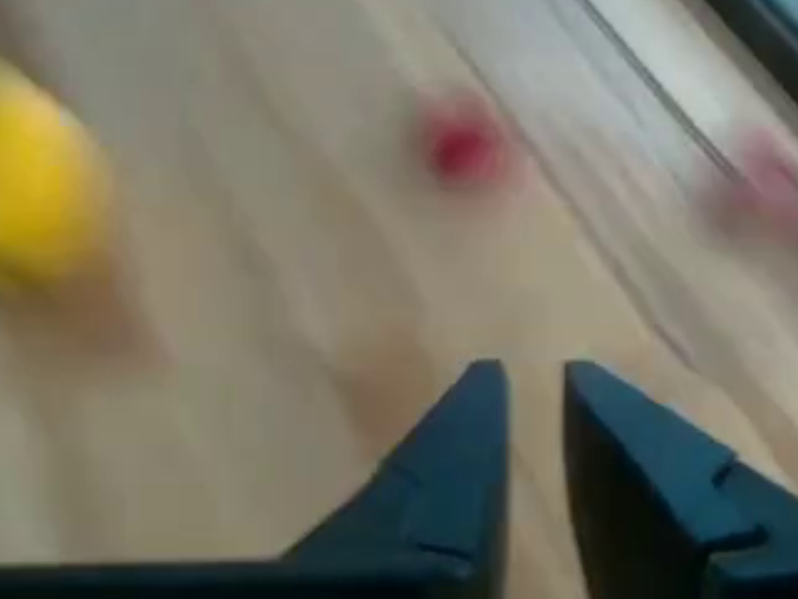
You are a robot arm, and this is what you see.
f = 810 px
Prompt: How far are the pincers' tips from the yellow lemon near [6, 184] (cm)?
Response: 19.2

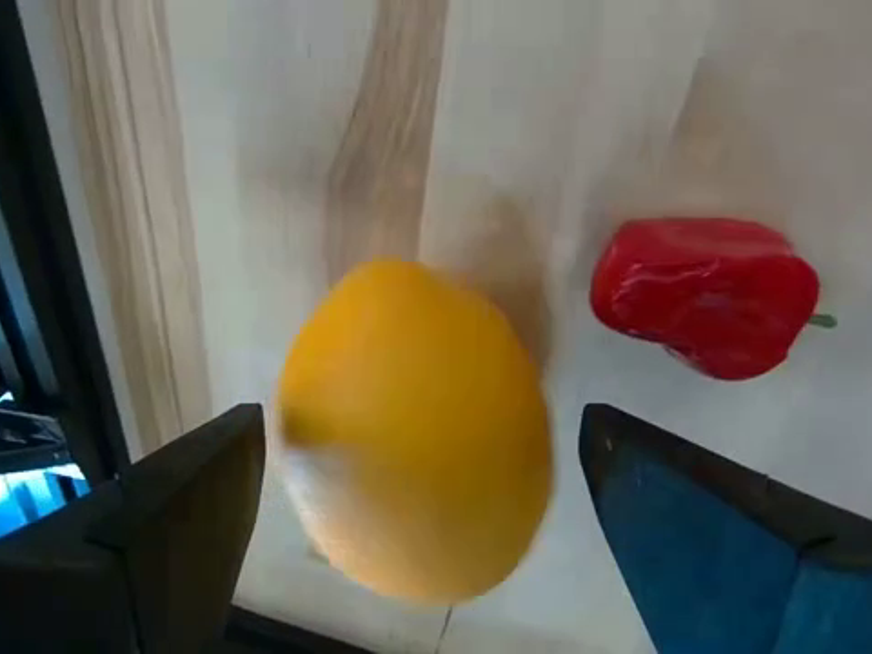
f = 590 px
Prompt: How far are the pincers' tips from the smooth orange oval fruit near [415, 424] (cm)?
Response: 1.7

